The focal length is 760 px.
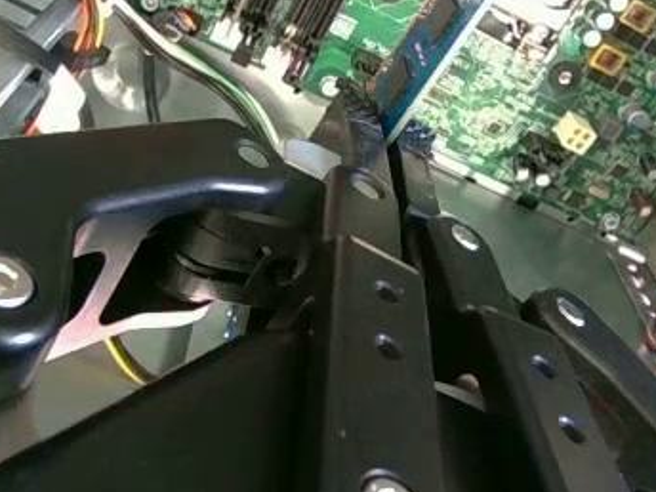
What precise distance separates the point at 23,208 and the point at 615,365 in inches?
3.27

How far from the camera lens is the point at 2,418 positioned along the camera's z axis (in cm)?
7.1

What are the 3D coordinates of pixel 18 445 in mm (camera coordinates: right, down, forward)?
(-28, 18, 70)

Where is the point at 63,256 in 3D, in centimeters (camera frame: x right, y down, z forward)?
(-2.8, 0.1, 7.9)

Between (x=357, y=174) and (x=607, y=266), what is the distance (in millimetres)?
220

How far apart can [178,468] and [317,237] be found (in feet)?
0.16

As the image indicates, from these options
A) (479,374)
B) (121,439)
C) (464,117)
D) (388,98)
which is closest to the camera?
(121,439)

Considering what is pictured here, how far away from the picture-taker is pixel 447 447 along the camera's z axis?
85 millimetres

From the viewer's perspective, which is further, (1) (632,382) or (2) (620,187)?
(2) (620,187)

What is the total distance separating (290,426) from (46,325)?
0.084 feet

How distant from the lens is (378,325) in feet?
0.29

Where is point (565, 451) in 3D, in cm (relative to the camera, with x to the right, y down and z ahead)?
(2.5, 2.1, 8.1)

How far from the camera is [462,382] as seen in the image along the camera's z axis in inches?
3.90

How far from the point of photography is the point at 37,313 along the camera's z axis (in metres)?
0.07

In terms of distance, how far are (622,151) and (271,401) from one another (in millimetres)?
257

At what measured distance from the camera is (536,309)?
0.12m

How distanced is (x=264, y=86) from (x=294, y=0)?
4.1 cm

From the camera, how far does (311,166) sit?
131 mm

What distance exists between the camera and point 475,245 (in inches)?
4.98

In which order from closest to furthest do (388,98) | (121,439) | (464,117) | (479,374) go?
(121,439) → (479,374) → (388,98) → (464,117)

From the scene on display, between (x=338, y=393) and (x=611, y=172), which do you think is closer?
(x=338, y=393)

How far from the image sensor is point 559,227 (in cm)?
32.1

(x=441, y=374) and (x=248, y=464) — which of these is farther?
(x=441, y=374)
